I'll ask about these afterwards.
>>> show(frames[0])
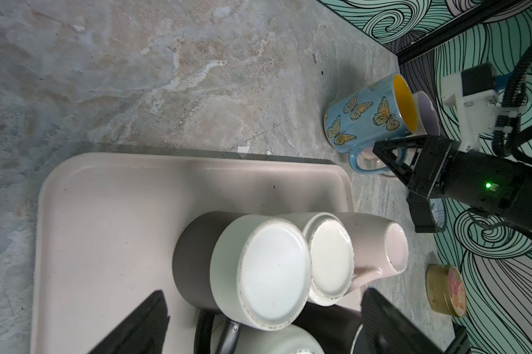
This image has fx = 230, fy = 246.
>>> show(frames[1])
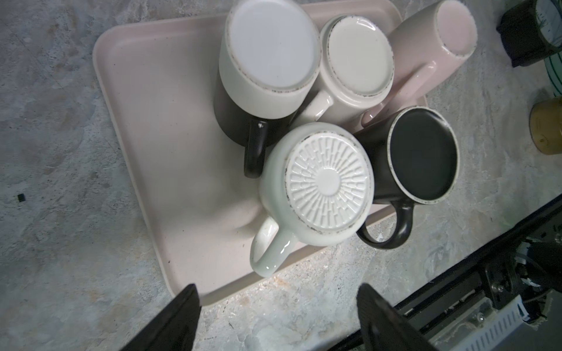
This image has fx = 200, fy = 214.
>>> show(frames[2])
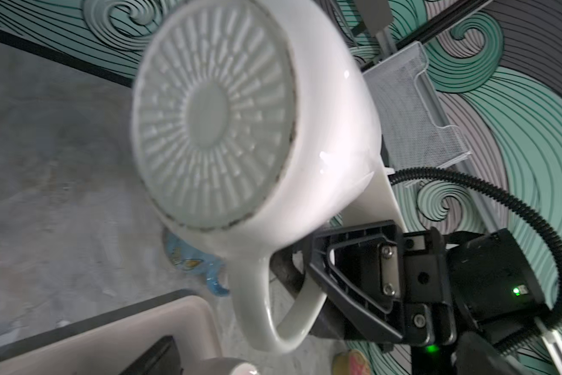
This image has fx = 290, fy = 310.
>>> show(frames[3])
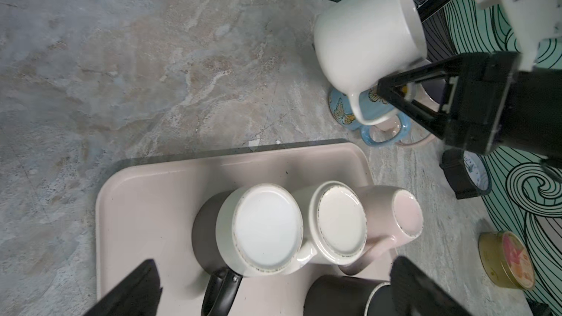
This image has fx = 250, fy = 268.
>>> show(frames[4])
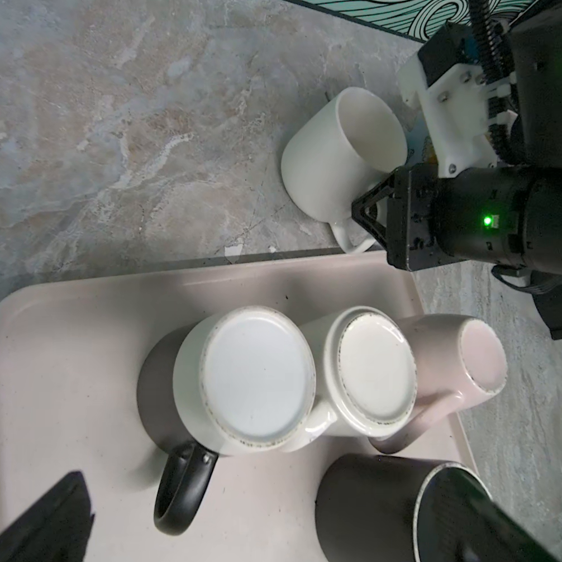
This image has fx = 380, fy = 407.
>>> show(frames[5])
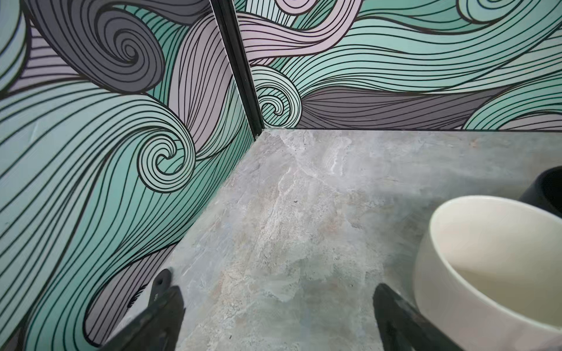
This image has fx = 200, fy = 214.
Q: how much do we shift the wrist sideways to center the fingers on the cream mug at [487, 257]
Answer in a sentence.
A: With respect to the gripper tips, the lateral displacement of the cream mug at [487, 257] is 18.8 centimeters to the right.
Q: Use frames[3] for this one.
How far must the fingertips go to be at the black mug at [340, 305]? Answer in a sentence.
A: The black mug at [340, 305] lies roughly 21.8 centimeters from the fingertips.
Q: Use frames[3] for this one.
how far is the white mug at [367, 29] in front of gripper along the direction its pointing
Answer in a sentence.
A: The remaining forward travel before the fingers are even with the white mug at [367, 29] is 17.7 centimeters.
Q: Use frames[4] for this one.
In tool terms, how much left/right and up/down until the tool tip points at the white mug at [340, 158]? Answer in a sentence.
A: The lateral and vertical move bringing the gripper in line with the white mug at [340, 158] is 7.2 centimeters to the right and 2.5 centimeters up.
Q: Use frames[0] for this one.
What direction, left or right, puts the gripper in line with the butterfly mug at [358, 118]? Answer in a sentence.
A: With respect to the fingers, the butterfly mug at [358, 118] is located on the right.
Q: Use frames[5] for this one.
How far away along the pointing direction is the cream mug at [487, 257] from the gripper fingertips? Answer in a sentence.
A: Depth-wise, along the approach, the cream mug at [487, 257] lies in front of the fingers by 6.4 centimeters.
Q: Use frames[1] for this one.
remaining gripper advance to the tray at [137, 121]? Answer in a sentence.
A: The remaining forward travel before the fingers are even with the tray at [137, 121] is 14.0 centimeters.
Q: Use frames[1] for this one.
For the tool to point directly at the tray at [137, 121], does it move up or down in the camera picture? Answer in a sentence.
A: Per the wrist feed, pointing the jaws at the tray at [137, 121] needs a move up.
